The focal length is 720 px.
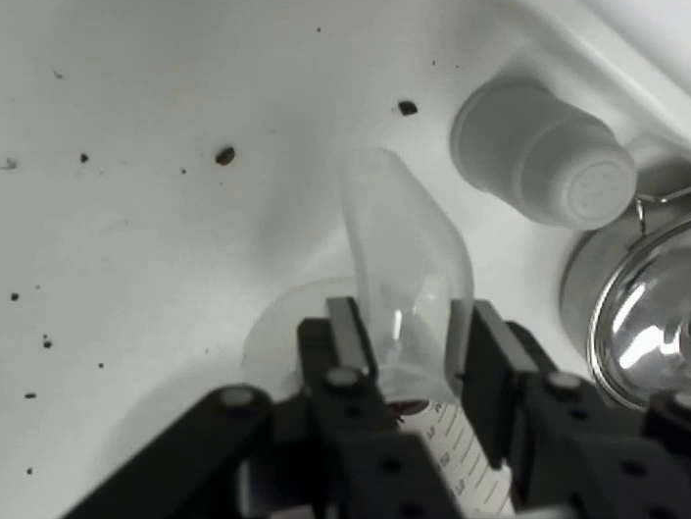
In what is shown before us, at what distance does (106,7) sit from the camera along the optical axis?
0.830 ft

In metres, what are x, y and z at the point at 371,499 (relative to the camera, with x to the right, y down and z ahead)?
(0.003, 0.031, 0.092)

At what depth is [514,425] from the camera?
13.9 centimetres

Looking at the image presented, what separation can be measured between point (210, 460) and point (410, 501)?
1.18 inches

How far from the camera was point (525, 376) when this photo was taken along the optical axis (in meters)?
0.137

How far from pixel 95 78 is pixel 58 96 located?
16mm

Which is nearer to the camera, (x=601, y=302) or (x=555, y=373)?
(x=555, y=373)

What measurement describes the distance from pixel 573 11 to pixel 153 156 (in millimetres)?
166

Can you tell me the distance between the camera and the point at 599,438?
4.32 inches

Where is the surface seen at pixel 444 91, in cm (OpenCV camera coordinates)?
(3.9, -6.6, 29.1)

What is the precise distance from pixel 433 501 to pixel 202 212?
0.215 m

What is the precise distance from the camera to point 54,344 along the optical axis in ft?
0.984

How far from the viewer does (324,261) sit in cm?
30.8

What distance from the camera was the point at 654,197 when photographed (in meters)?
0.282

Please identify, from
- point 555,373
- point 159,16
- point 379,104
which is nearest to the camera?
point 555,373

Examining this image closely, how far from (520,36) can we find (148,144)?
0.150 meters

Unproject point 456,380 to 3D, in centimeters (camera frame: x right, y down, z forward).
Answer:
(2.5, 2.8, 16.9)

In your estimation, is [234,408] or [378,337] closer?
[234,408]

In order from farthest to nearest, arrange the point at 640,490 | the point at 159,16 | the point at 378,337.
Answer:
the point at 159,16, the point at 378,337, the point at 640,490

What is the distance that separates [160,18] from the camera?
258mm

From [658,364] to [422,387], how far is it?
0.583ft

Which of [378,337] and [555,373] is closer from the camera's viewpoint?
[555,373]

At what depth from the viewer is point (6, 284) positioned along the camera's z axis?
0.285 metres
